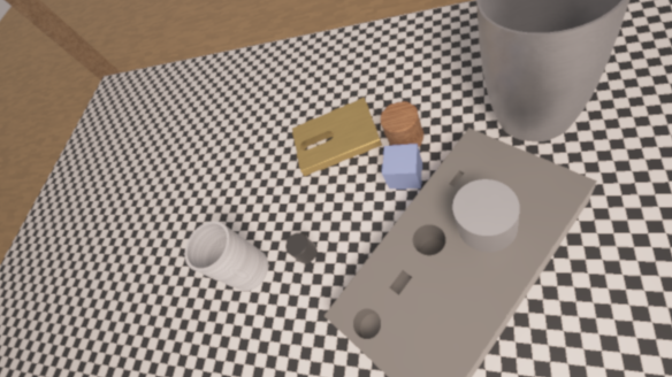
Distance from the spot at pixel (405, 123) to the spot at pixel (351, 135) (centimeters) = 7 cm
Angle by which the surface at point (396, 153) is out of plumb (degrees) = 90 degrees
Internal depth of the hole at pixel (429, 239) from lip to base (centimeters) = 4 cm
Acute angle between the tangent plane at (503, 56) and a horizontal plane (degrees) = 89 degrees
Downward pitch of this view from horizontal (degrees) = 56 degrees
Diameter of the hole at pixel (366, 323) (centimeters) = 2 cm
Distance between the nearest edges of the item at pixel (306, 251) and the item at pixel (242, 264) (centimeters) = 3 cm
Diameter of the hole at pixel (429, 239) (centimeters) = 3 cm
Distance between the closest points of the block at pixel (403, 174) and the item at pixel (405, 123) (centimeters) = 1 cm
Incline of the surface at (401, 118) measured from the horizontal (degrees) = 0 degrees
